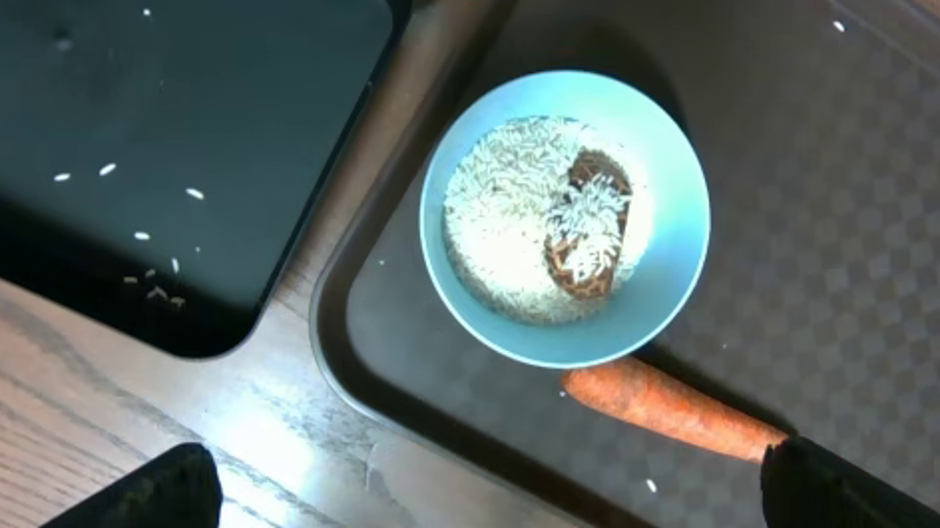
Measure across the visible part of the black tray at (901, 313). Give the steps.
True span: about 30.5 cm
Edge pixels: (589, 523), (901, 2)
Span in pixels = sqrt((901 - 589)^2 + (523 - 2)^2) = 607 px
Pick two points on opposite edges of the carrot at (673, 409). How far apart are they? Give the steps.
True span: about 2.3 cm
Edge pixels: (664, 434), (682, 386)
Span in pixels = sqrt((682 - 664)^2 + (434 - 386)^2) = 51 px
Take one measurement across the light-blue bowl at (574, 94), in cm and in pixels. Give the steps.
True span: about 12.2 cm
Edge pixels: (565, 72), (565, 367)
Span in pixels = 367 - 72 = 295 px
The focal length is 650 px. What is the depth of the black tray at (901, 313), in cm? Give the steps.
Depth = focal length * true span / span in pixels = 650 * 30.5 / 607 = 32.7 cm
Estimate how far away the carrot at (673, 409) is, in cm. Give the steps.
Depth = focal length * true span / span in pixels = 650 * 2.3 / 51 = 29.3 cm
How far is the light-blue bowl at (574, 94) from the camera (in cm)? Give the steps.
Depth = focal length * true span / span in pixels = 650 * 12.2 / 295 = 26.9 cm
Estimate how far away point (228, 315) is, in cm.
29.3
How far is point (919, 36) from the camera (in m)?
0.328
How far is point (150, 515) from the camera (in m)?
0.077
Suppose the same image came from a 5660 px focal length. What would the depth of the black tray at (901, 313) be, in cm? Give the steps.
Depth = focal length * true span / span in pixels = 5660 * 30.5 / 607 = 284.4 cm
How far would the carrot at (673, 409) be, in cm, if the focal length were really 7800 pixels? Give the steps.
Depth = focal length * true span / span in pixels = 7800 * 2.3 / 51 = 351.8 cm
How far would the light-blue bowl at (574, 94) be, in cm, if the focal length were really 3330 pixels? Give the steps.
Depth = focal length * true span / span in pixels = 3330 * 12.2 / 295 = 137.7 cm
